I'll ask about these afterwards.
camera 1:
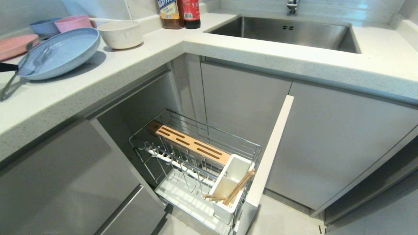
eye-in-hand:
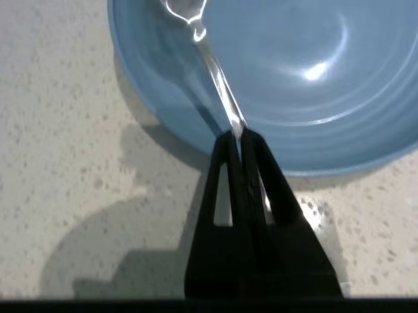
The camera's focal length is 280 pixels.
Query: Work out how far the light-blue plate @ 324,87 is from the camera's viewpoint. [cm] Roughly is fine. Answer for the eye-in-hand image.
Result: 16 cm.
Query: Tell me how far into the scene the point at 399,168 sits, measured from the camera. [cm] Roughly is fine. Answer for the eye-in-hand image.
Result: 15 cm.
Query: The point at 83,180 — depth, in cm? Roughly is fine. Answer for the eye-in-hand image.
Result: 16 cm.
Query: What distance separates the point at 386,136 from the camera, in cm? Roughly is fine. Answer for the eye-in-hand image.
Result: 14 cm.
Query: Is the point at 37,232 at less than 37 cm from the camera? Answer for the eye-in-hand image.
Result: Yes.
